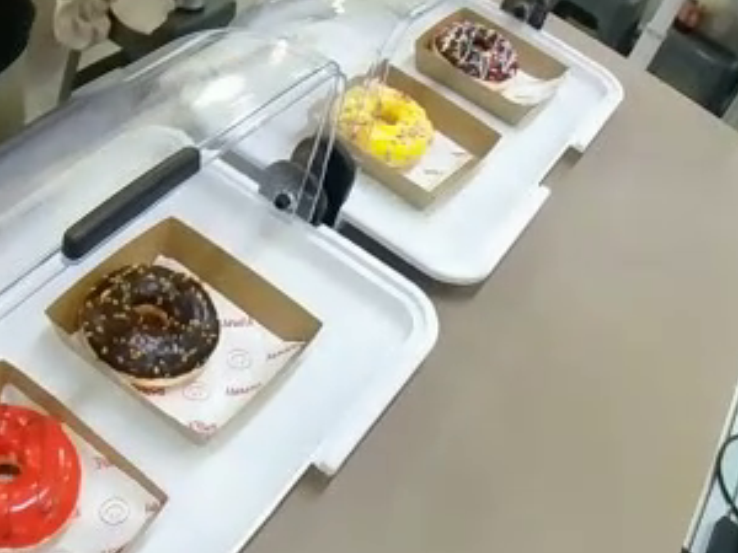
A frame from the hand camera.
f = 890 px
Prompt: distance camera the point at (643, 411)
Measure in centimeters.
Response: 69.9 centimeters

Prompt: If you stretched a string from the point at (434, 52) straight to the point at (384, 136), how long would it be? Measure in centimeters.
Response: 17.5 centimeters

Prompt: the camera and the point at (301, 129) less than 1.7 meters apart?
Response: yes

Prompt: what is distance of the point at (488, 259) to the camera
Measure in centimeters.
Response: 72.6 centimeters

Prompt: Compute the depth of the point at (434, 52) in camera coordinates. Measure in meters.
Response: 0.905 meters

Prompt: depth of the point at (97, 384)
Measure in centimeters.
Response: 54.6 centimeters

